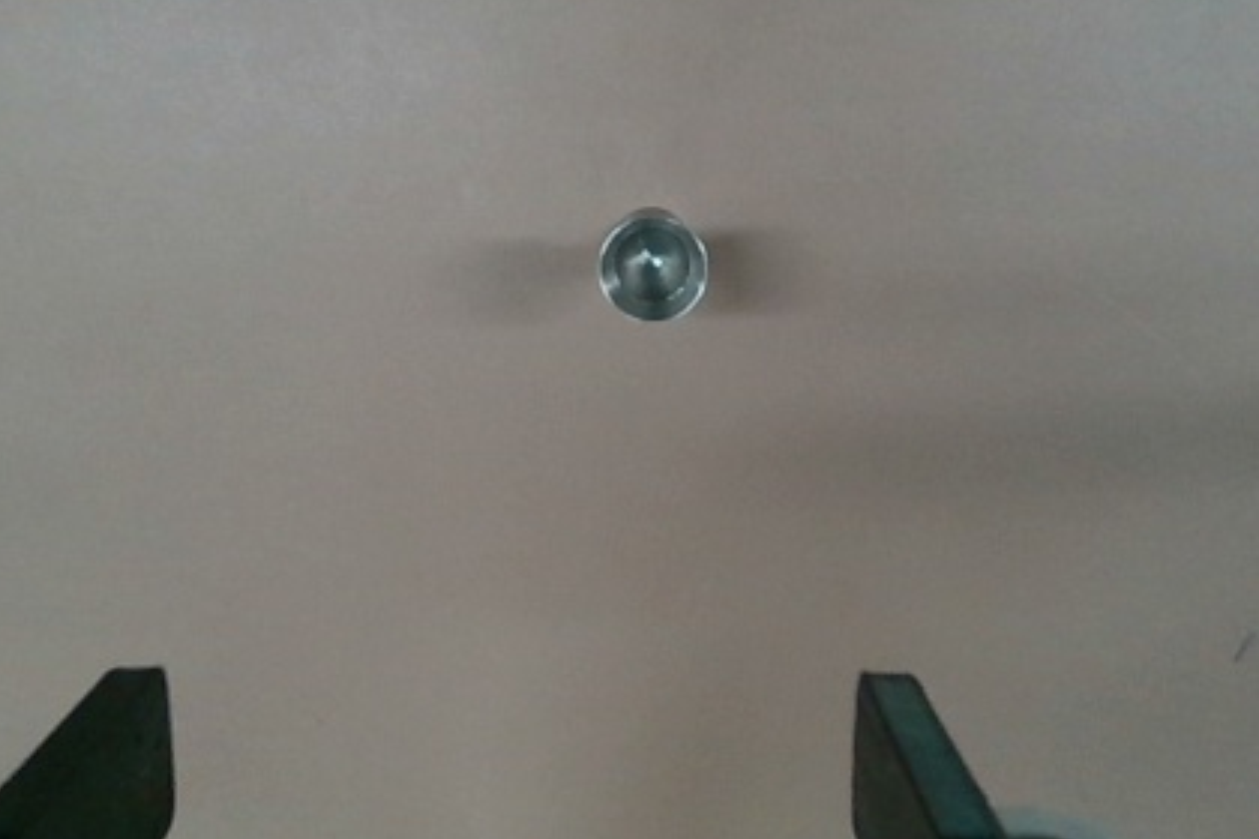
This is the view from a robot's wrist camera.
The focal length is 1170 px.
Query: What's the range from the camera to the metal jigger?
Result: Close to 51.6 cm.
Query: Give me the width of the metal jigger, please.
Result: That'd be about 5.1 cm.
